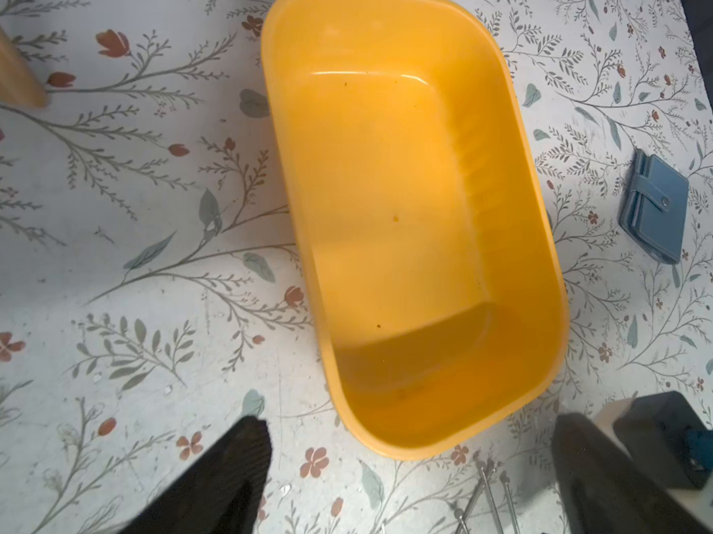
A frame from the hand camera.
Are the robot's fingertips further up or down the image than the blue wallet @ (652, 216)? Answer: Down.
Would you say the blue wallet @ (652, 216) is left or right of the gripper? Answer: Right.
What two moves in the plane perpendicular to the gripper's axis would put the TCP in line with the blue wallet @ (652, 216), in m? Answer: 0.269 metres to the right, 0.064 metres down.
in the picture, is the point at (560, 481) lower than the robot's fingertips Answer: Yes.
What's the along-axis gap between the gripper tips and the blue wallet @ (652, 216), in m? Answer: Roughly 0.285 metres.
